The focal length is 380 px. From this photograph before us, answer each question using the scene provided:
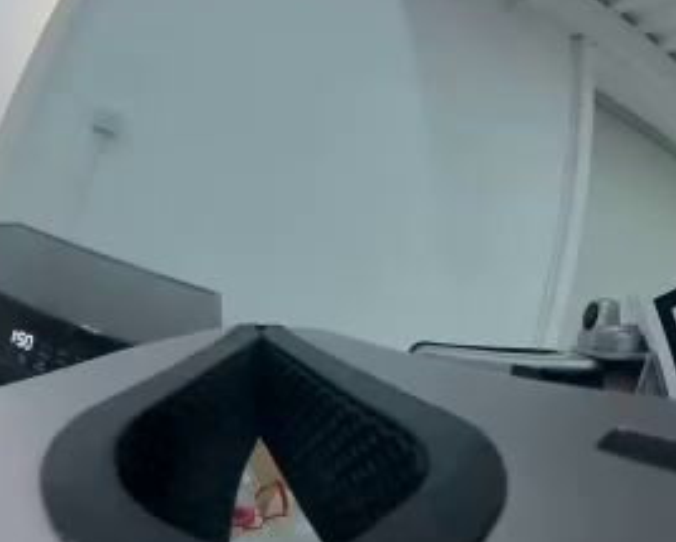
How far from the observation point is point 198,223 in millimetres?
1197

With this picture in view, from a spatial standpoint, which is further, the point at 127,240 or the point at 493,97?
the point at 493,97

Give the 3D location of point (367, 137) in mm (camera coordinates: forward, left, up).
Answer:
(1334, -116, 472)

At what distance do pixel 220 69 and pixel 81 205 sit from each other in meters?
0.67

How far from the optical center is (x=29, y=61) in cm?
88.4

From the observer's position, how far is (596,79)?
5.799ft

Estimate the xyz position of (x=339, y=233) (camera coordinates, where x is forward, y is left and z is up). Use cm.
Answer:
(135.8, -0.6, 12.9)

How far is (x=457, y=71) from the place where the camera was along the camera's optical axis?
55.94 inches

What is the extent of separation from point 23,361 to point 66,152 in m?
0.89

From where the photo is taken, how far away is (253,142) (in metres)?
1.21

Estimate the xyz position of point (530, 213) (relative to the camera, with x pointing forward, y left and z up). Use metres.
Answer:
(1.637, -0.841, 0.210)

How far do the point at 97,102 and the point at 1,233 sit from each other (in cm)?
61.7

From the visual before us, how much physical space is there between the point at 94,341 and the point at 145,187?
801 mm

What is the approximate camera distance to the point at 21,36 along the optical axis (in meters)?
1.07

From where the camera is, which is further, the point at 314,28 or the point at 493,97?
the point at 493,97

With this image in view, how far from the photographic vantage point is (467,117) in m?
1.46

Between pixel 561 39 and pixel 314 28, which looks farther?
pixel 561 39

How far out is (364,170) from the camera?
4.431 feet

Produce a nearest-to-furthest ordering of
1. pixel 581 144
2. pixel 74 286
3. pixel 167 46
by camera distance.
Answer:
1. pixel 74 286
2. pixel 167 46
3. pixel 581 144

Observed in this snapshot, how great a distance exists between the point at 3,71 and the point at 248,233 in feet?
4.28

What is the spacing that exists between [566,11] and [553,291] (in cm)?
133.0

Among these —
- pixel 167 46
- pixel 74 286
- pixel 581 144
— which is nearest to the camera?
pixel 74 286

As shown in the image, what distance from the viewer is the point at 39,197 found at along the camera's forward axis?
101.2 cm
